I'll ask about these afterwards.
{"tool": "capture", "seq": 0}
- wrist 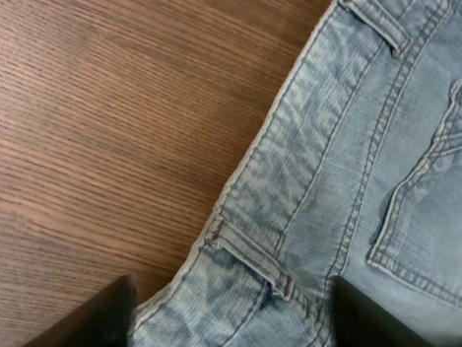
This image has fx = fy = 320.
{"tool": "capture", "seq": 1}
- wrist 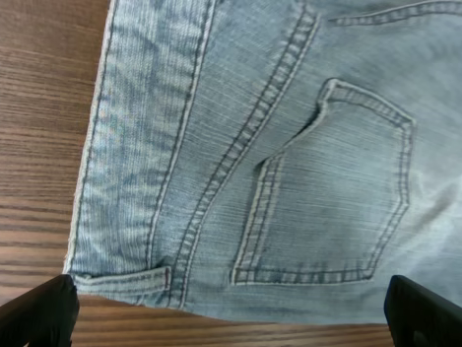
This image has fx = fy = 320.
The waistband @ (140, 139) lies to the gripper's left.
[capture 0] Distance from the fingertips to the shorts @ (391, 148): 0.154 m.
